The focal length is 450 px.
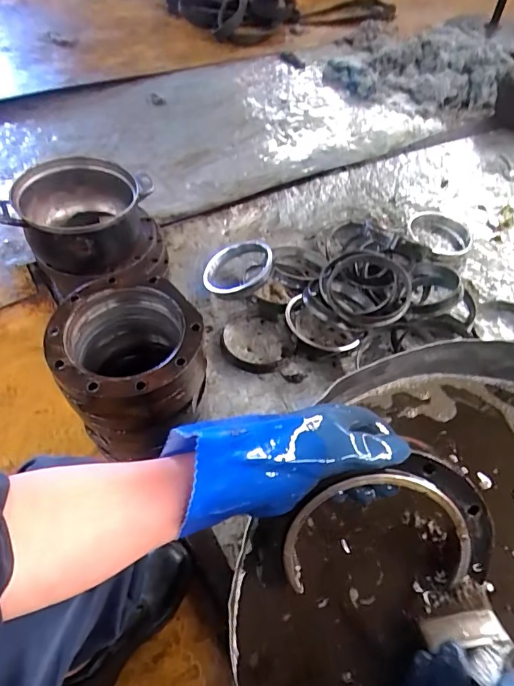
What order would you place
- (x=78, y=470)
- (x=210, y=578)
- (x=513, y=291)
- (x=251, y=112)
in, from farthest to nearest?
1. (x=251, y=112)
2. (x=513, y=291)
3. (x=210, y=578)
4. (x=78, y=470)

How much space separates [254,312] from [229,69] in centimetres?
132.1

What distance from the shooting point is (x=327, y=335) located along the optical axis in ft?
3.398

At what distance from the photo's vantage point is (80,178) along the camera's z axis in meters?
0.952

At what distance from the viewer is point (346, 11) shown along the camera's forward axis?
2.019 metres

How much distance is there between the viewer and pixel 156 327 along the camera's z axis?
2.564 feet

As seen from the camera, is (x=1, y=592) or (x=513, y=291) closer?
(x=1, y=592)

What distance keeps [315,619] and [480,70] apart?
6.257 feet

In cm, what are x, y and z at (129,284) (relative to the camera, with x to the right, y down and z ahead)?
(-20.0, -9.2, 71.2)

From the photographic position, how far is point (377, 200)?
130.8cm

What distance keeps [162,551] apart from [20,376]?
0.510 m

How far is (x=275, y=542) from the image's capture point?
16.98 inches

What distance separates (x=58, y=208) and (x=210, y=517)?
862mm

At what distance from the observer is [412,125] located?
5.404ft

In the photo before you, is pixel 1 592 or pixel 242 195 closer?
pixel 1 592

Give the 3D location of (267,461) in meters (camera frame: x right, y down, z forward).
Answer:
(0.008, 0.091, 0.350)

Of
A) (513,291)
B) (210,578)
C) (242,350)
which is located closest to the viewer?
(210,578)

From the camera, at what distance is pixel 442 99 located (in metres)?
1.671

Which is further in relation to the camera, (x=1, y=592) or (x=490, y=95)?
(x=490, y=95)

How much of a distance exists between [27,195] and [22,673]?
2.829 ft

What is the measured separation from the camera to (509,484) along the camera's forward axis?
51.4 cm

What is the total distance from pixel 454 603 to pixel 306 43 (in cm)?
205.8

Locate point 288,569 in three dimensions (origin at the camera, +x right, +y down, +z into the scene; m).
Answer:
(0.031, 0.222, 0.445)
